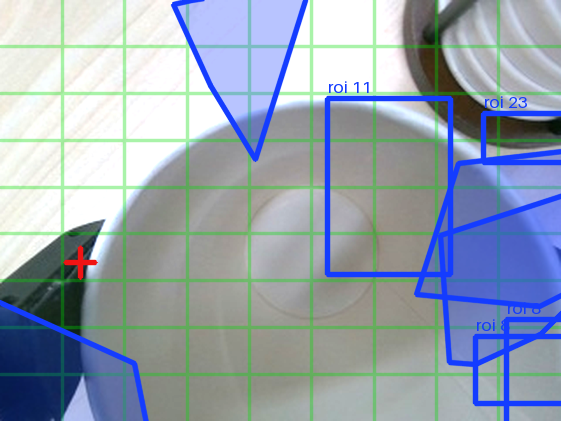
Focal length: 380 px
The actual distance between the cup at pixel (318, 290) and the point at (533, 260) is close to 3.3 inches.
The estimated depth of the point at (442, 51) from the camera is 6.3 inches.
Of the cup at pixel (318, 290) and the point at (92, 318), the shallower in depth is the point at (92, 318).
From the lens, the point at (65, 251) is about 2.7 inches away.
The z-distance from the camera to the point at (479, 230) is 2.8 inches.
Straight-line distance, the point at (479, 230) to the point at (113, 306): 2.7 inches.
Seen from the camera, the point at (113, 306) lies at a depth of 2.7 inches.
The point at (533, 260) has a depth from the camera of 2.5 inches.
